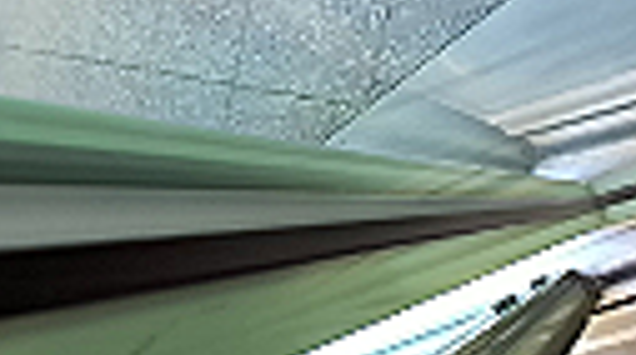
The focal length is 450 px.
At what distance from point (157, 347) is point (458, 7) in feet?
3.069

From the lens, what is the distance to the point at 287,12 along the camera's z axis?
109.8 centimetres

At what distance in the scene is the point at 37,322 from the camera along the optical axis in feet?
0.328

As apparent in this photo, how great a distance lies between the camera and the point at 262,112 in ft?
3.776

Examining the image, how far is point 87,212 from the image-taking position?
11.8cm

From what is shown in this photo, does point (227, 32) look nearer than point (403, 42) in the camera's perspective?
No

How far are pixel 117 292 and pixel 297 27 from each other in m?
1.050

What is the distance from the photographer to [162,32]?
1323 mm

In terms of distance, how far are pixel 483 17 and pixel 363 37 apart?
0.259 meters

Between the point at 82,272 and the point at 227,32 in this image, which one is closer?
the point at 82,272

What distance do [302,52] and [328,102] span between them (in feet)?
0.462

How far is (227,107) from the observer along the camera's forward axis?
1217 mm

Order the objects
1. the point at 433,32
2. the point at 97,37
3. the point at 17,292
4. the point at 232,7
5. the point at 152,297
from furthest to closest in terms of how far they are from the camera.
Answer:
the point at 97,37 > the point at 232,7 > the point at 433,32 > the point at 152,297 > the point at 17,292

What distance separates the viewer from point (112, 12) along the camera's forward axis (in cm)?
144.0

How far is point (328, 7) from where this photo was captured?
1038 millimetres

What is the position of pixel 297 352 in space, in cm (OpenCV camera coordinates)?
(-0.7, 6.0, 15.3)

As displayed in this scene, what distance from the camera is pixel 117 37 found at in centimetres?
143.2

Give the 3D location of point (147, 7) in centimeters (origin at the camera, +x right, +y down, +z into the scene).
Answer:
(-51.0, -51.2, 135.2)

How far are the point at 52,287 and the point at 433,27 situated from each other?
37.30 inches

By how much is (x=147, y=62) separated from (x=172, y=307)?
1.392 metres

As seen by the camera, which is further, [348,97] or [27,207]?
[348,97]

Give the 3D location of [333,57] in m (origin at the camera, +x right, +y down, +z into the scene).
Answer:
(0.034, -0.278, 1.044)

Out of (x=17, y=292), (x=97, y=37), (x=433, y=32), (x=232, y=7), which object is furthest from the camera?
(x=97, y=37)
